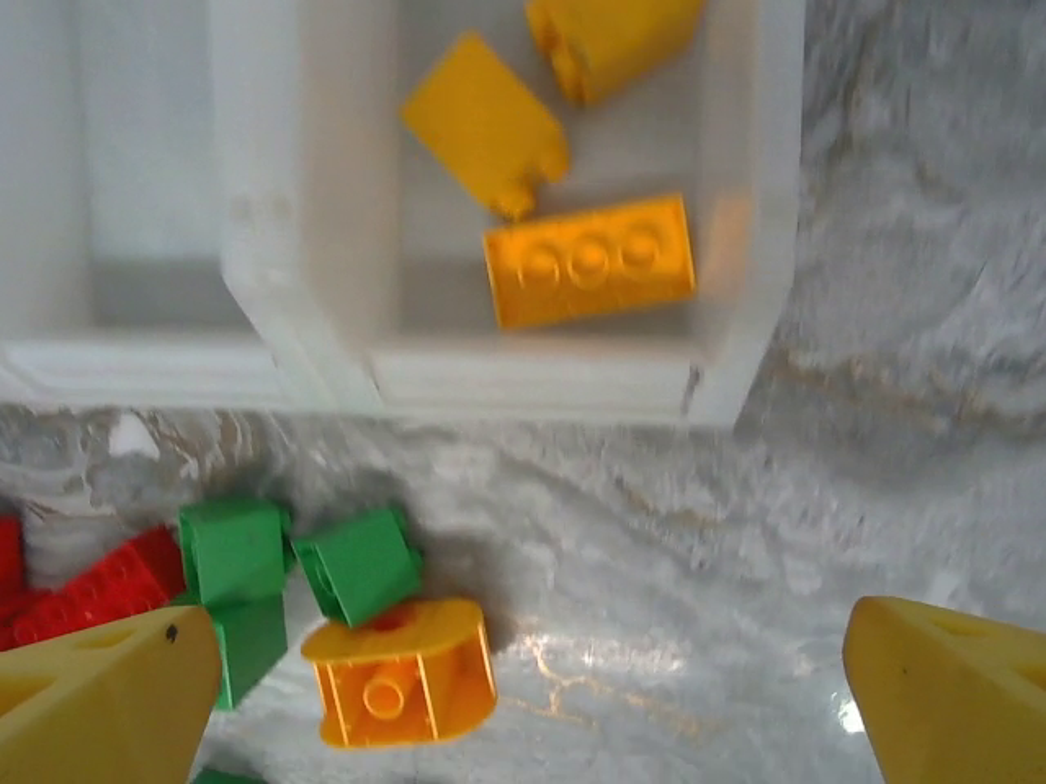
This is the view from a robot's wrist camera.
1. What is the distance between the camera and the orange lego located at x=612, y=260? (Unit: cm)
20.2 cm
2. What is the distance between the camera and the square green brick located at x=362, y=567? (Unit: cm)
21.6 cm
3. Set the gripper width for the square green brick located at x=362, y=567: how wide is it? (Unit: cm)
3.9 cm
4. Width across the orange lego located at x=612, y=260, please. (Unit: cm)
3.2 cm
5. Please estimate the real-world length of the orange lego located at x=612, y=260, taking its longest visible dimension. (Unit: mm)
64 mm
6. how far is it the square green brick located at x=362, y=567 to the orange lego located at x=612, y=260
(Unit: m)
0.131 m
